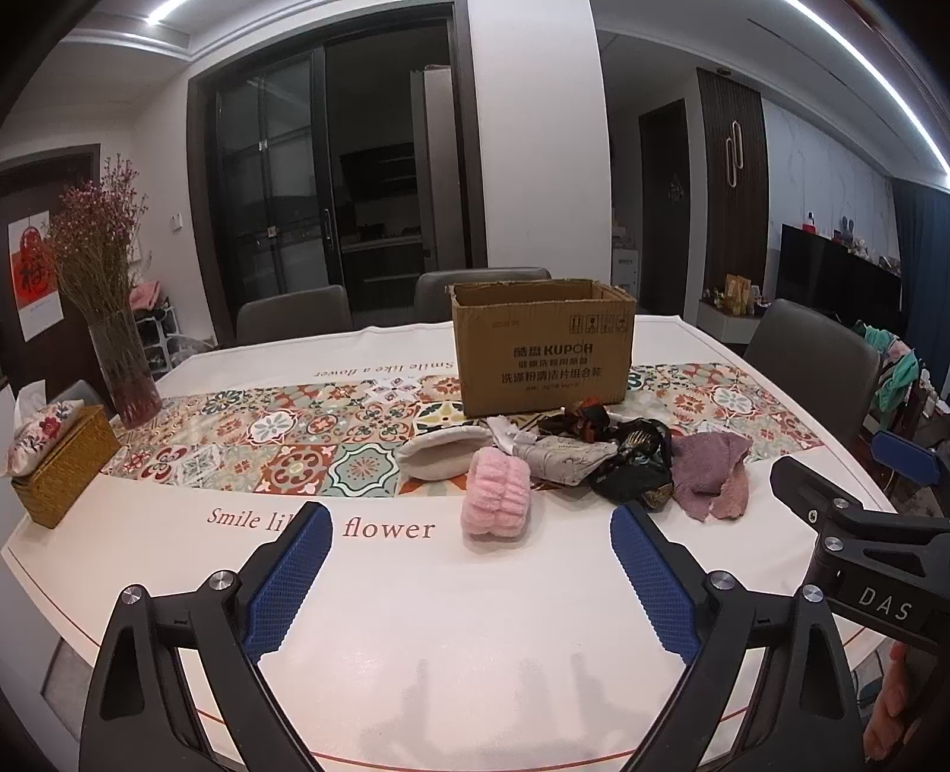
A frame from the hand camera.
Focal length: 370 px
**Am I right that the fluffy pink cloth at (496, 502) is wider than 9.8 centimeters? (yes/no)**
no

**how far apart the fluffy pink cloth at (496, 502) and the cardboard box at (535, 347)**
21.6 centimeters

